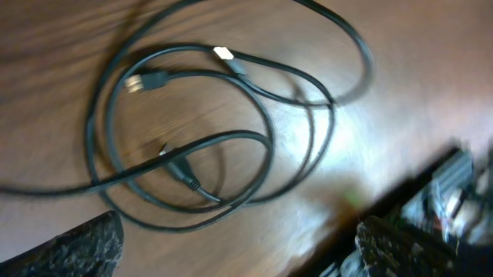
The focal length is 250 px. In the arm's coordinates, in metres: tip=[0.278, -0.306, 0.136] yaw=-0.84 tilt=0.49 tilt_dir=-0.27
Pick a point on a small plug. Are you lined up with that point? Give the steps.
Small plug: at (149, 80)
Going straight down, the gripper lands at: (179, 146)
Offset right in the image ~ -0.023 m
Offset up in the image ~ 0.058 m
Image right, in the arm's axes = (cos(yaw), sin(yaw)) = (cos(-0.84), sin(-0.84)) = (0.667, -0.745)
Image up, in the arm's axes = (-sin(yaw), cos(yaw)) = (0.745, 0.667)
Move = offset right * image right + offset up * image up = -0.023 * (0.667, -0.745) + 0.058 * (0.745, 0.667) = (0.028, 0.056) m
Goal = tip + move = (0.278, -0.306) + (0.028, 0.056) = (0.306, -0.250) m
Distance to move = sqrt(0.028**2 + 0.056**2) = 0.063 m
Lined up (within 0.02 m)? 0.063 >= 0.02, so no
